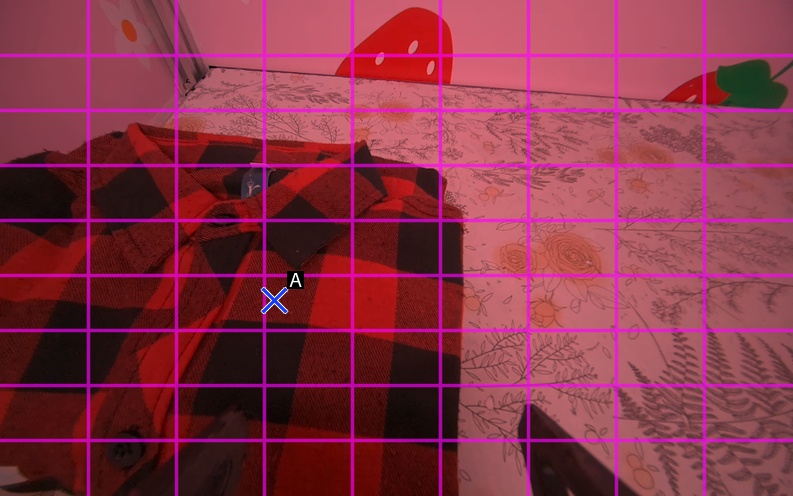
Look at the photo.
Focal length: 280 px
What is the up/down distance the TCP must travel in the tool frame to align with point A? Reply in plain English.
Viewed through the wrist-mounted camera, point A is displaced vertically from the gripper's boresight by 1.2 centimetres up.
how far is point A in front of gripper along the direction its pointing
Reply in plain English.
The approach-axis offset between the TCP and point A is 4.8 centimetres.
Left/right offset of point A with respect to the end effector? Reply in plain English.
Compared with the fingertips, point A sits off to the side by 5.1 centimetres to the left.
